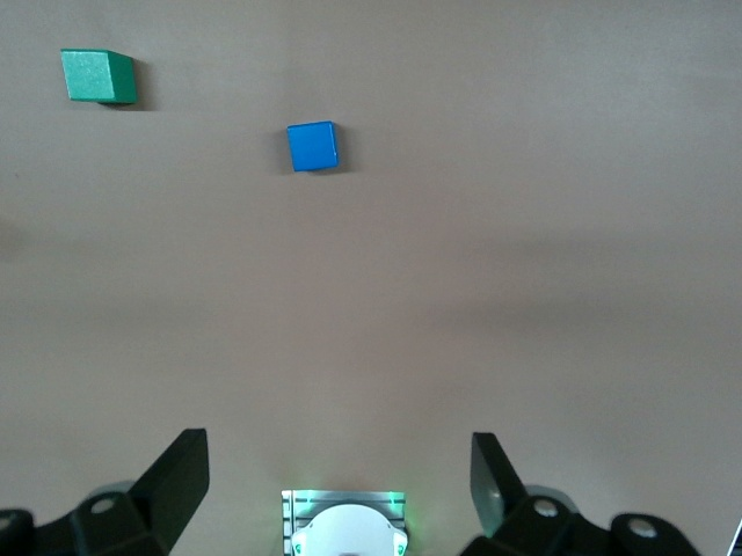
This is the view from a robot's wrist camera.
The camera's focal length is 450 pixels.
move to the blue cube located at (313,145) in tool frame: left: 53 mm, up: 169 mm and forward: 356 mm
